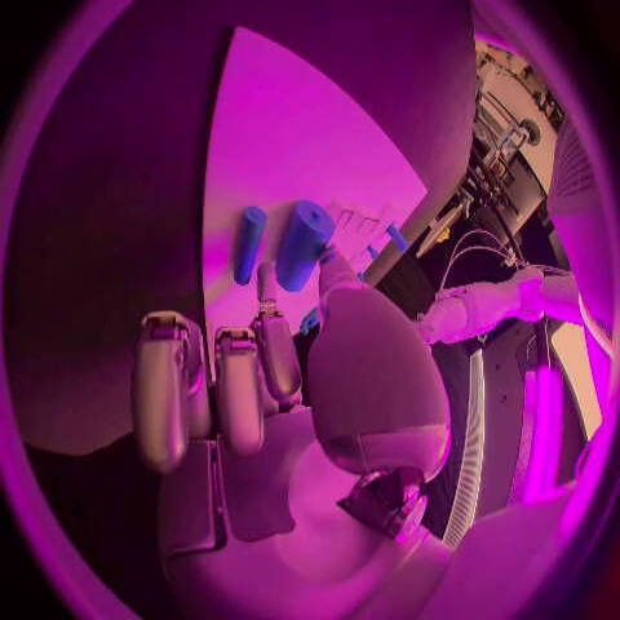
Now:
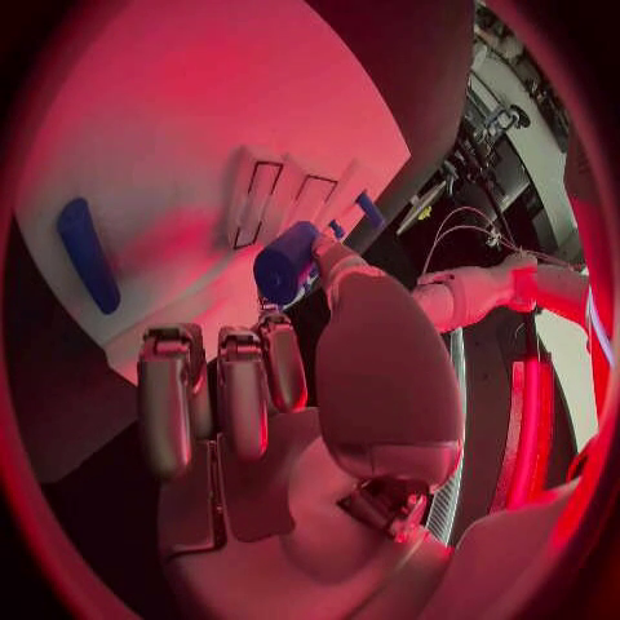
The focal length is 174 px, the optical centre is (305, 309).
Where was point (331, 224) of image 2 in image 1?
[368, 248]
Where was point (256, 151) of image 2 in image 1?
[339, 203]
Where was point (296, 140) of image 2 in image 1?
[357, 195]
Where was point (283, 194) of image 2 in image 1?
[349, 228]
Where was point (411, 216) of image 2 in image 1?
[430, 239]
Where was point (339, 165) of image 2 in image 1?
[377, 208]
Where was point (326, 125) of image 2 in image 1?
[373, 185]
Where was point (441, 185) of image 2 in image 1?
[458, 208]
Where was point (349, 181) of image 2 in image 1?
[382, 217]
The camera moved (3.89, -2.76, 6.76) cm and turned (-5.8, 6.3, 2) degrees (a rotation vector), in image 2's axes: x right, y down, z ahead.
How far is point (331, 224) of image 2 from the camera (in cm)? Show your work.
Same point in image 1: (368, 248)
Lens distortion: too large to triangulate
Estimated depth ≈ 21.0 cm
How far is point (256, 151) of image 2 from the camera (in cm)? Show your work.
Same point in image 1: (339, 203)
Lens distortion: too large to triangulate
Estimated depth ≈ 7.7 cm
